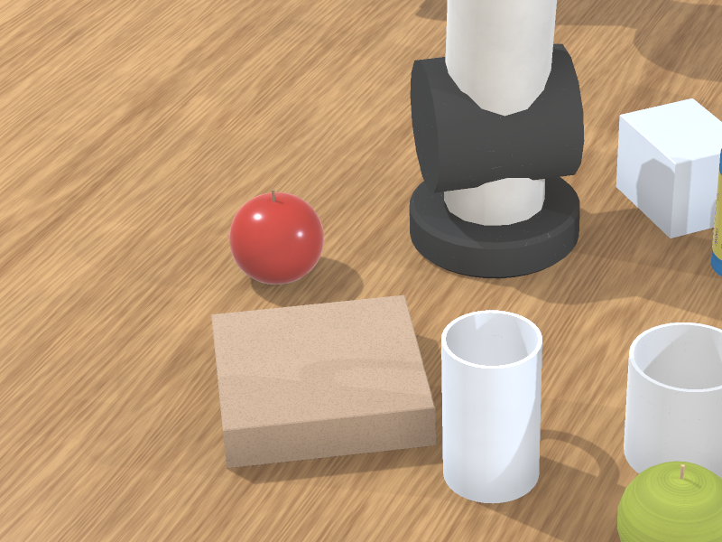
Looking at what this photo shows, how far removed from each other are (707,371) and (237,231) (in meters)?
0.398

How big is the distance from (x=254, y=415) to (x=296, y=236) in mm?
210

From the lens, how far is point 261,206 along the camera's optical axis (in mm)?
1417

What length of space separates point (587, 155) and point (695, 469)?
539 mm

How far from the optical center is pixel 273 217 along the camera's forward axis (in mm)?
1407

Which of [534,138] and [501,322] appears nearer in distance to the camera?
[501,322]

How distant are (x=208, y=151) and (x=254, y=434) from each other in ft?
1.538

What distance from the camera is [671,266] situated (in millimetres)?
1449

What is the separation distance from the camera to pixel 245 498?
1223 mm

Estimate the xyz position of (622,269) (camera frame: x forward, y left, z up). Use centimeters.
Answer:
(144.8, -21.5, 0.1)

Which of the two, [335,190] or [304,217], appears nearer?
[304,217]

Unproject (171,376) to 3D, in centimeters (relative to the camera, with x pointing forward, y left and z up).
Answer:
(134.6, 14.6, -8.1)

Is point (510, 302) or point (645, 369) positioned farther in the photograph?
point (510, 302)

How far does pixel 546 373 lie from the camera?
133.2 cm

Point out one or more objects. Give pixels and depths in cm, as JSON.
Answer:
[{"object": "mug", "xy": [491, 406], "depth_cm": 116.3}]

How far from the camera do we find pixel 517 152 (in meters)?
1.396

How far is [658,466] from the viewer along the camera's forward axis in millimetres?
1131

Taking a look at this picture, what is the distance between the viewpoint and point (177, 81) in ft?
5.789
